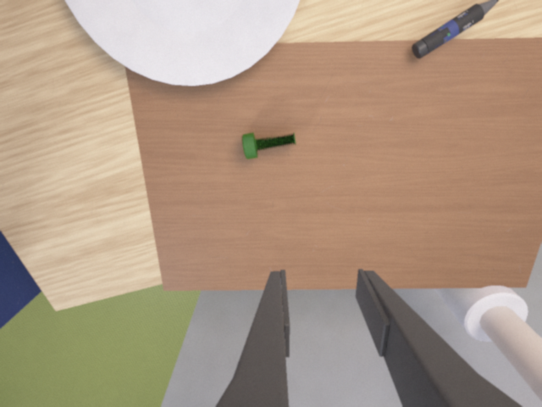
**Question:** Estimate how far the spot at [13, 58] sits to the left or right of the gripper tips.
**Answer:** left 12.3 inches

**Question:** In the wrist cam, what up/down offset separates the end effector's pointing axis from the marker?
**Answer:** up 5.0 inches

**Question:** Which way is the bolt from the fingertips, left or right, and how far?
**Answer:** left 1.2 inches

